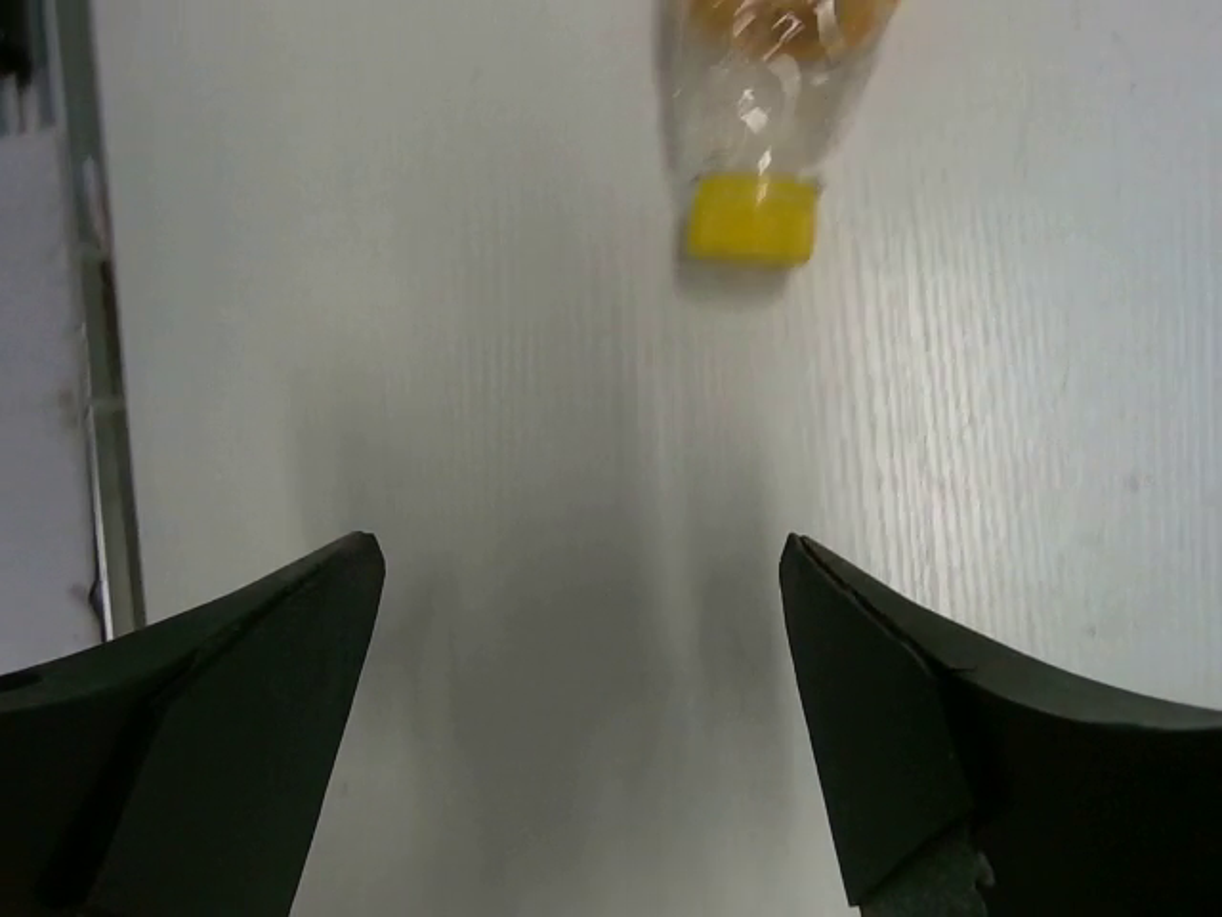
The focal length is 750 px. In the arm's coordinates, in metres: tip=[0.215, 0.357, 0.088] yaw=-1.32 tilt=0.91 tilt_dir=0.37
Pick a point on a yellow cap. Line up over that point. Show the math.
Yellow cap: pixel (749, 218)
Going straight down, the gripper lands at: (627, 528)
Offset right in the image ~ 0.034 m
Offset up in the image ~ 0.081 m
Image right, in the arm's axes = (cos(yaw), sin(yaw)) = (cos(-1.32), sin(-1.32)) = (0.248, -0.969)
Image up, in the arm's axes = (-sin(yaw), cos(yaw)) = (0.969, 0.248)
Move = offset right * image right + offset up * image up = 0.034 * (0.248, -0.969) + 0.081 * (0.969, 0.248) = (0.087, -0.013) m
Target = tip + move = (0.215, 0.357) + (0.087, -0.013) = (0.302, 0.344) m
Distance to move = sqrt(0.087**2 + (-0.013)**2) = 0.088 m
Lined up already (within 0.02 m)? 0.088 >= 0.02, so no
